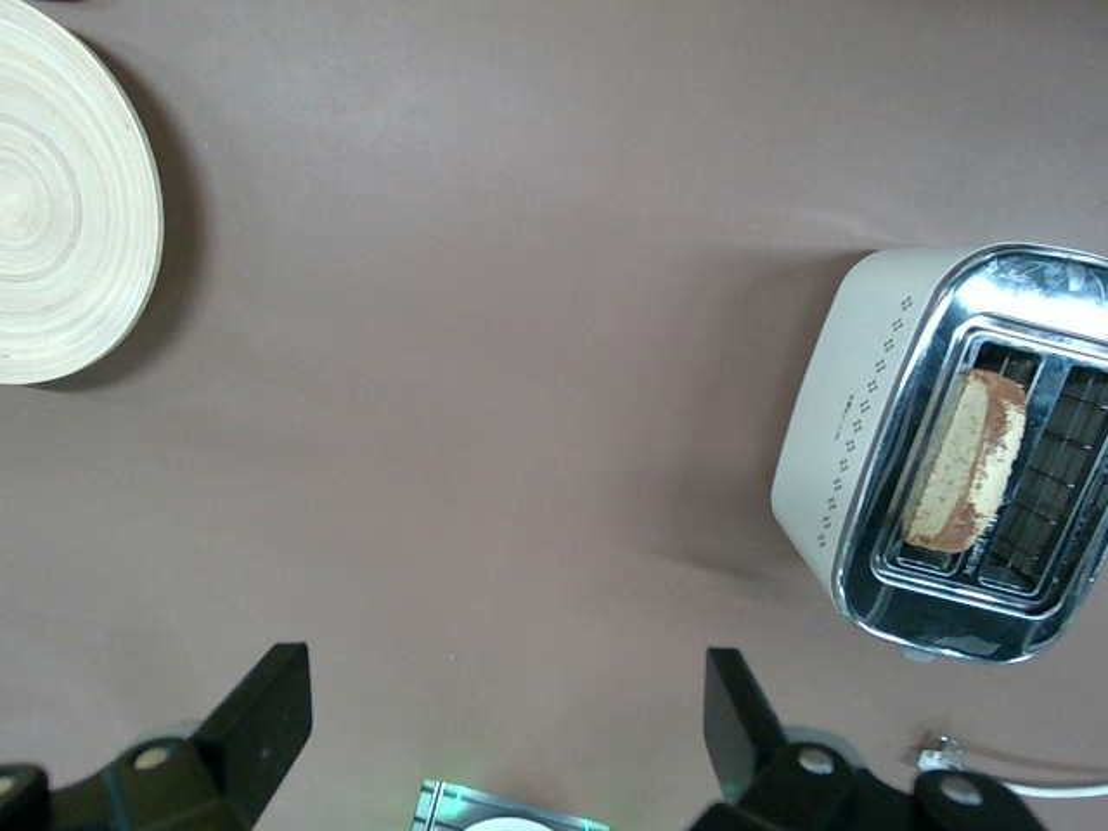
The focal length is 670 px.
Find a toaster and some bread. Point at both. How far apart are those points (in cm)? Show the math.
Toaster: at (883, 416), depth: about 39.0 cm
Bread: at (968, 457), depth: about 35.1 cm
Gap across the image: about 3.5 cm
Depth gap = 39.0 - 35.1 = 3.9 cm
Straight-line distance = sqrt(gap across the image^2 + depth gap^2) = sqrt(3.5^2 + 3.9^2) = 5.2 cm
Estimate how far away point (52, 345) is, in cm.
56.4
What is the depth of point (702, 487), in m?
0.582
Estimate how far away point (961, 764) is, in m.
0.626
